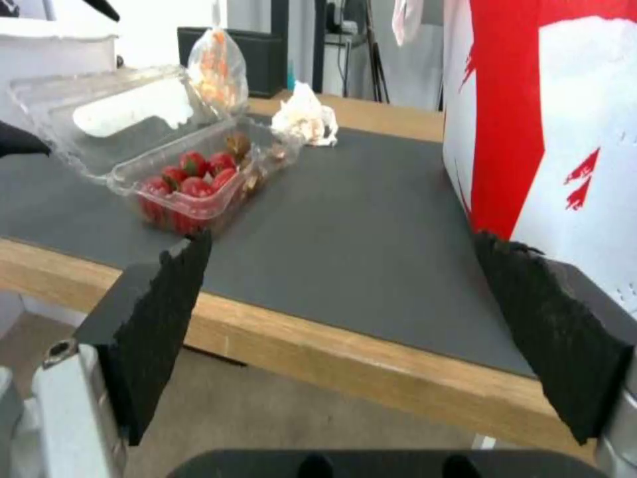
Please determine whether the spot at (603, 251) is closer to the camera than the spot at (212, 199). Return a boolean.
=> true
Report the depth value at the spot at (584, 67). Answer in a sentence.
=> The spot at (584, 67) is at a depth of 15.5 cm.
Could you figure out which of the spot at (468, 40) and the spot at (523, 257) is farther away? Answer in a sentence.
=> Comparing the spot at (523, 257) and the spot at (468, 40), the more distant object is the spot at (468, 40).
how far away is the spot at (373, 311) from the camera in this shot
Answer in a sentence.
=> The spot at (373, 311) appears at a camera distance of 21.3 cm.
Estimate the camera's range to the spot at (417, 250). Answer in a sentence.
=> The spot at (417, 250) sits 27.7 cm from the camera.
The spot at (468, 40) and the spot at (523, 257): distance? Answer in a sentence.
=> The distance of the spot at (468, 40) from the spot at (523, 257) is about 17.0 cm.
